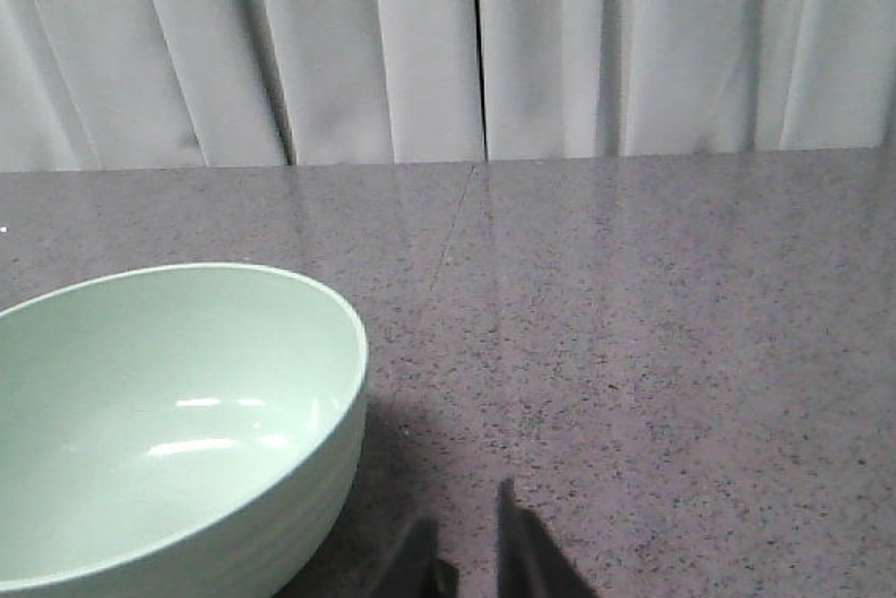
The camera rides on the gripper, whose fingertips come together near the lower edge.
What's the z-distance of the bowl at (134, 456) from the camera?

Maybe 38.6 cm.

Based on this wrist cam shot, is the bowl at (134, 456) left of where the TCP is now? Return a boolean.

True

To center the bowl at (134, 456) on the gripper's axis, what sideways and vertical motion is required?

It's 16.5 cm left and 10.9 cm down in the gripper's frame.

